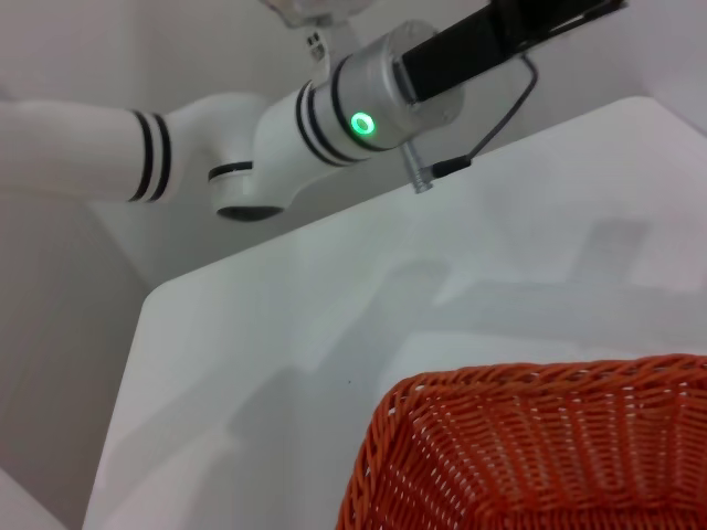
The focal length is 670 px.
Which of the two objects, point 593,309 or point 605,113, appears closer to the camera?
point 593,309

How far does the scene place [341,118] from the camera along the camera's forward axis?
379 millimetres

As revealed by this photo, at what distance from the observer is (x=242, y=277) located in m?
0.720

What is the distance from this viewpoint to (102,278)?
833 millimetres

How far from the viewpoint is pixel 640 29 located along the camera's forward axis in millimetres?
655

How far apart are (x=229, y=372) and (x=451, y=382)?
0.957 ft

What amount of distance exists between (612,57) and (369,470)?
535 mm

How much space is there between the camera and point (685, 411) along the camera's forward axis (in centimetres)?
32.2

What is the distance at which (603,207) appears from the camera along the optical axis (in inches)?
22.81

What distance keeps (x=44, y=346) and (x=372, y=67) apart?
1.899ft

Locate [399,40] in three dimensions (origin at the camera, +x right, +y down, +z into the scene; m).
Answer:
(0.020, -0.121, 0.358)

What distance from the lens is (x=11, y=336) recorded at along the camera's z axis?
2.384 feet

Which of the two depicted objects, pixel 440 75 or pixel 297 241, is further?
pixel 297 241

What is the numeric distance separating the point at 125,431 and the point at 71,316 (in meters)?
0.260

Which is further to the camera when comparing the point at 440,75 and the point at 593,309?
the point at 593,309

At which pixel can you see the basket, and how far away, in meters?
[530,453], 0.365 meters

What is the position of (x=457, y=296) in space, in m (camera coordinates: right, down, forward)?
(0.081, 0.025, 0.561)

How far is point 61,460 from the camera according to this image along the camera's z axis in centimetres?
78.1
